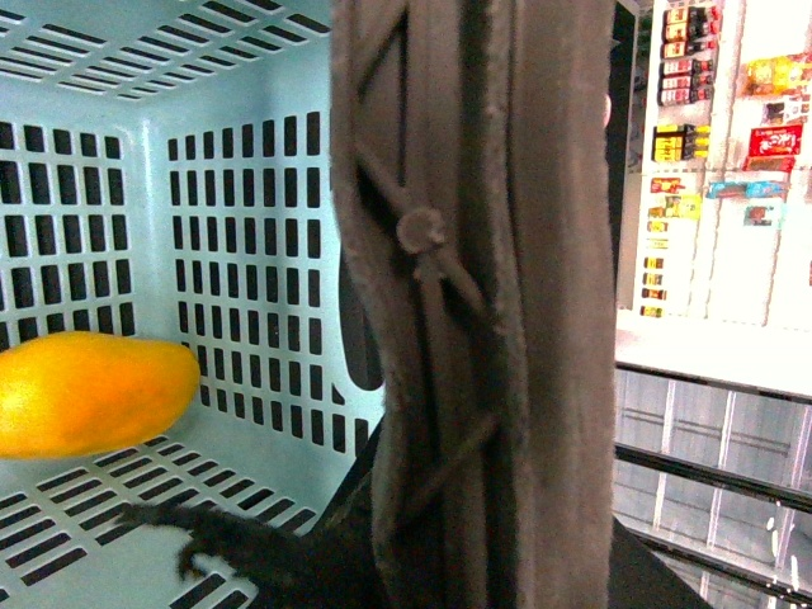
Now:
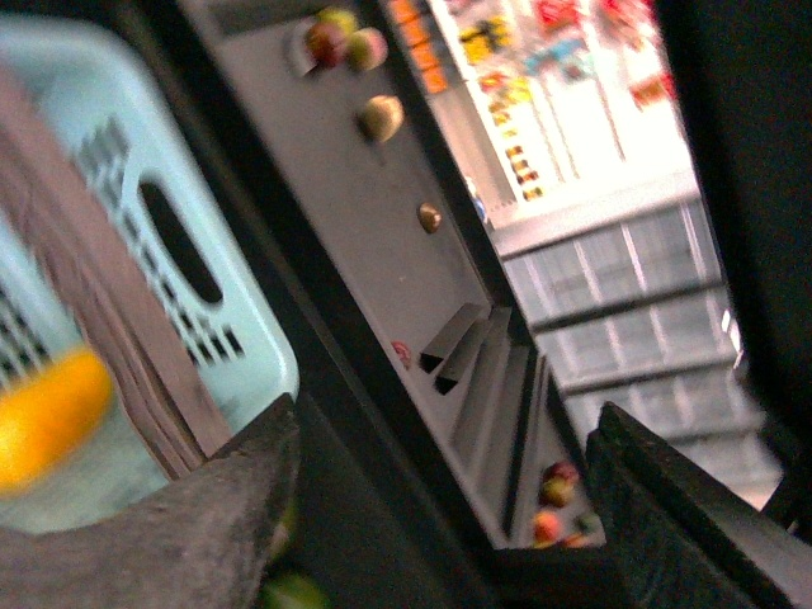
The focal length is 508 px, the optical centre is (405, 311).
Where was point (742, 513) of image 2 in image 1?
on the gripper
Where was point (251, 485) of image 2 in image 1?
on the gripper
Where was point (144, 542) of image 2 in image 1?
on the gripper
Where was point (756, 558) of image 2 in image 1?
on the gripper
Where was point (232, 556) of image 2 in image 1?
on the gripper
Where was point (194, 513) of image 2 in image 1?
on the gripper
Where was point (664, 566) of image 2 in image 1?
on the gripper
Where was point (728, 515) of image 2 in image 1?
on the gripper
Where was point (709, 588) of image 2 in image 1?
on the gripper
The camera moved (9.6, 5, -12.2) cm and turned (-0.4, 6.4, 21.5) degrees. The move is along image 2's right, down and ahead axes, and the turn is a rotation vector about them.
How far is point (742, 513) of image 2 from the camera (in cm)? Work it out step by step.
In image 1: it moves with the camera, so can't triangulate
Estimated depth ≈ 7.1 cm
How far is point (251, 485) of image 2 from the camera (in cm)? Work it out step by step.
In image 1: it moves with the camera, so can't triangulate
Estimated depth ≈ 7.9 cm
